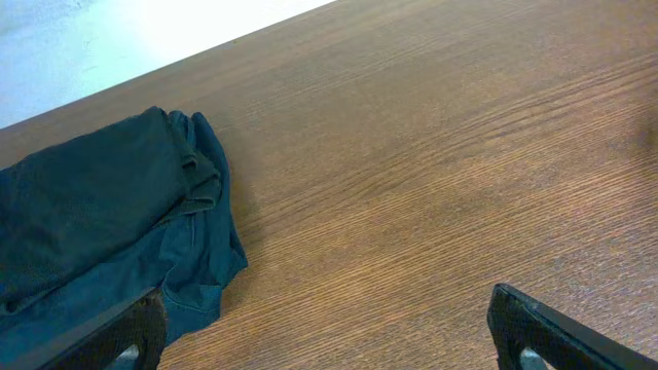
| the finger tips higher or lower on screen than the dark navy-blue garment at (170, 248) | lower |
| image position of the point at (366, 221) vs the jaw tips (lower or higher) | higher |
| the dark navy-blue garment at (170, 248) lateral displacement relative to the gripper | 12.2 cm to the left |
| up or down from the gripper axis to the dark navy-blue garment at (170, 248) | down |
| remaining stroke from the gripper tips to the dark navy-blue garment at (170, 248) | 13.6 cm |
